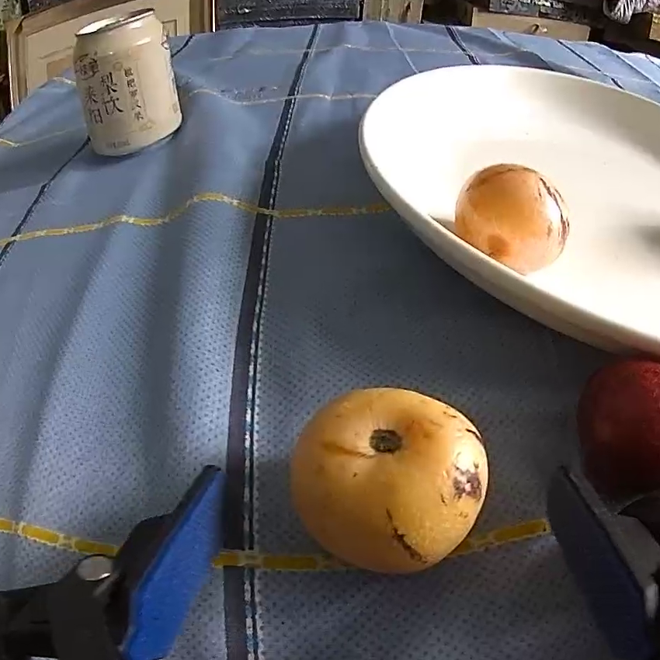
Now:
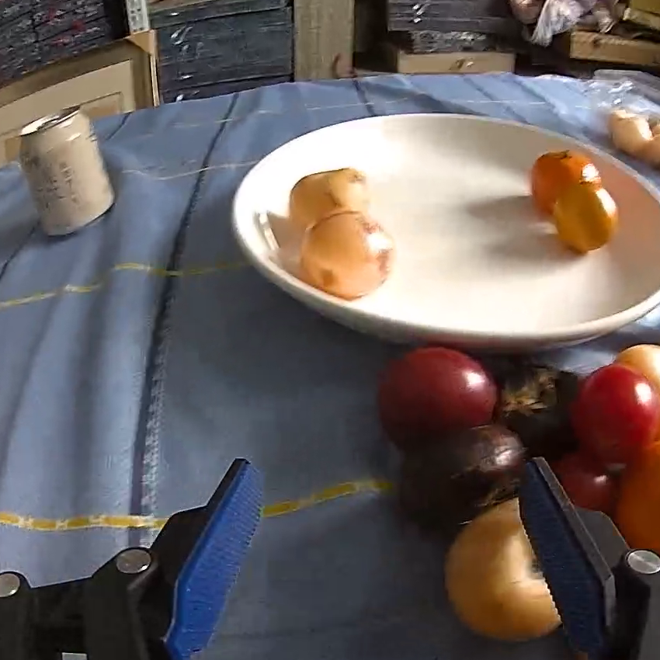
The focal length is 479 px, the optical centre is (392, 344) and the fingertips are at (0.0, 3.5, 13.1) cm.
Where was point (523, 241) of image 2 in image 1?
out of view
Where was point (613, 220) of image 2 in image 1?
out of view
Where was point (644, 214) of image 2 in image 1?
out of view
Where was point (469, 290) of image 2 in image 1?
[644, 284]
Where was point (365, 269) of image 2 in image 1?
[543, 242]
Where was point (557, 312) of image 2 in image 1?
out of view
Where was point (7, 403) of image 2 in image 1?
[44, 353]
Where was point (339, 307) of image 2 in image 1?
[514, 281]
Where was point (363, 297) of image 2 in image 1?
[535, 273]
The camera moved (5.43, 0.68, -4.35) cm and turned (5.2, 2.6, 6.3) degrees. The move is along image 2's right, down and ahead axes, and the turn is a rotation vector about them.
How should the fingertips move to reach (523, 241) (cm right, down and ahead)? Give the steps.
Same point in image 1: out of view, so can't triangulate
Depth by eye ≈ 26.6 cm
Right of the camera ≈ 7.6 cm
Down from the camera ≈ -5.9 cm
Offset = (right, down, depth) - fingertips = (7.6, -5.9, 26.6) - (0.0, 3.5, 13.1) = (7.6, -9.4, 13.5) cm
Between the fingers? no
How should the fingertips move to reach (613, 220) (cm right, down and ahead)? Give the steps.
Same point in image 1: out of view, so can't triangulate
Depth by eye ≈ 23.9 cm
Right of the camera ≈ 12.2 cm
Down from the camera ≈ -6.8 cm
Offset = (right, down, depth) - fingertips = (12.2, -6.8, 23.9) - (0.0, 3.5, 13.1) = (12.2, -10.3, 10.8) cm
Between the fingers? no
